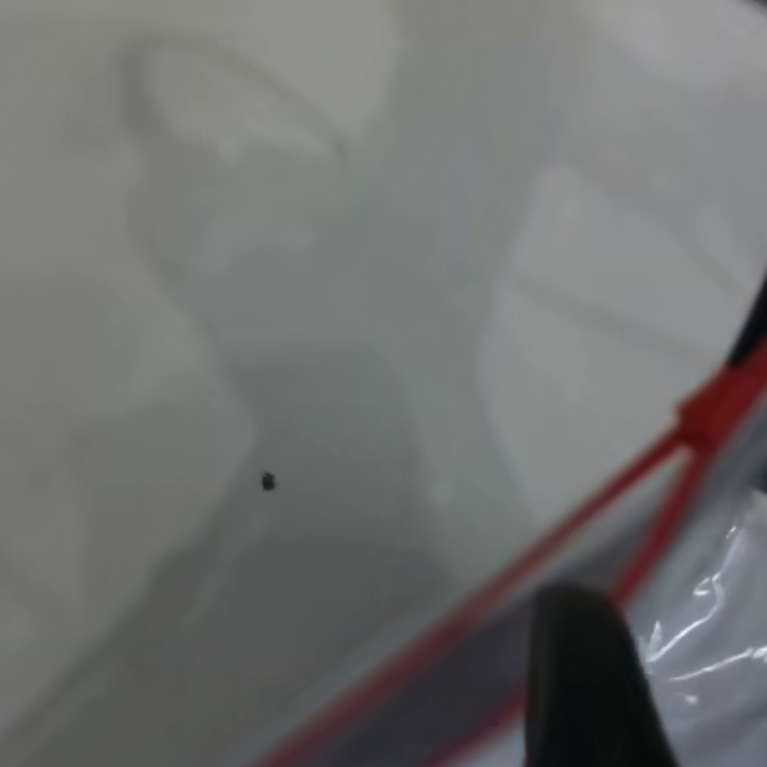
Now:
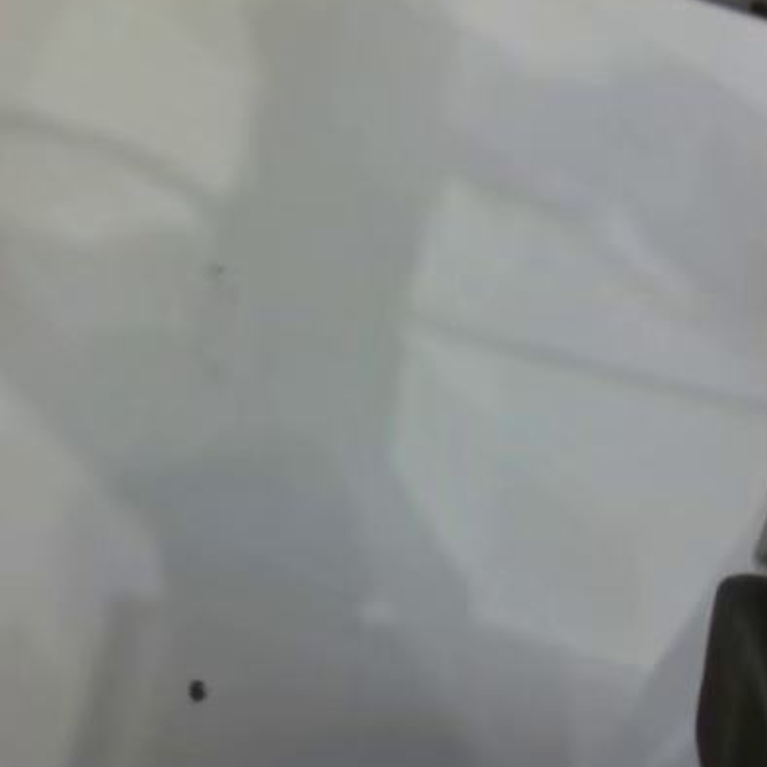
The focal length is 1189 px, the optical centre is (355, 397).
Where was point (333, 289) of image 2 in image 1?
[425, 207]
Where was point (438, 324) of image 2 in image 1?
[514, 256]
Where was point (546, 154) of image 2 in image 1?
[638, 129]
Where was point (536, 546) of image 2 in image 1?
[569, 464]
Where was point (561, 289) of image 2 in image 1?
[631, 249]
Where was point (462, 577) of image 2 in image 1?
[498, 474]
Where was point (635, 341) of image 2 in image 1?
[692, 308]
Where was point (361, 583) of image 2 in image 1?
[409, 458]
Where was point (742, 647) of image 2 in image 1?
on the gripper
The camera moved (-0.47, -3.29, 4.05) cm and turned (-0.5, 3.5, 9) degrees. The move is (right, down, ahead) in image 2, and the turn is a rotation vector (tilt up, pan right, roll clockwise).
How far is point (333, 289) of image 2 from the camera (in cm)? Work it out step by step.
Match in image 1: (425, 207)
Lens distortion: small
With the camera's turn undone = (425, 207) rotated by (0.5, -3.5, -9) degrees = (321, 194)
Disparity in y = 194 - 289 = -95 px
Pixels from centre = 194 - 397 = -203 px
Depth = (focal length * move down - pixels from centre * move ahead) / disparity = (1189 * (-3.29) - (-203) * 4.05) / (-95) = (-3911.81 - (-822.15)) / (-95) = -3089.66 / (-95) = 32.5 cm
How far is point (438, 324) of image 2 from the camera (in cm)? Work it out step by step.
Match in image 1: (514, 256)
Lens distortion: small
With the camera's turn undone = (514, 256) rotated by (0.5, -3.5, -9) degrees = (416, 229)
Disparity in y = 229 - 324 = -95 px
Pixels from centre = 229 - 397 = -168 px
Depth = (focal length * move down - pixels from centre * move ahead) / disparity = (1189 * (-3.29) - (-168) * 4.05) / (-95) = (-3911.81 - (-680.4)) / (-95) = -3231.41 / (-95) = 34.0 cm
